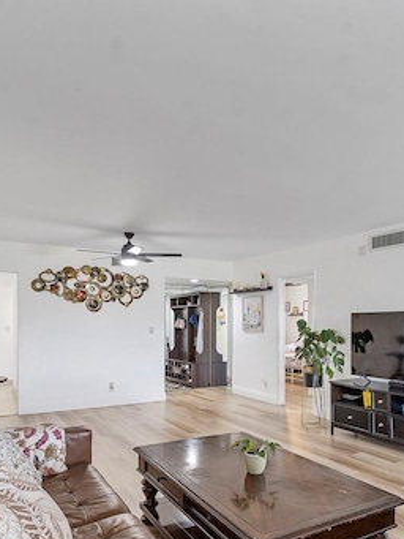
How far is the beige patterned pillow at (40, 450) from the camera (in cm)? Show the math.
Edge pixels: (7, 431), (65, 431)
Physical size ≈ 33.5 cm
Size in pixels = 65 - 7 = 58 px
Focal length ≈ 440 px
Distance = focal length * physical size / size in pixels = 440 * 33.5 / 58 = 254.1 cm
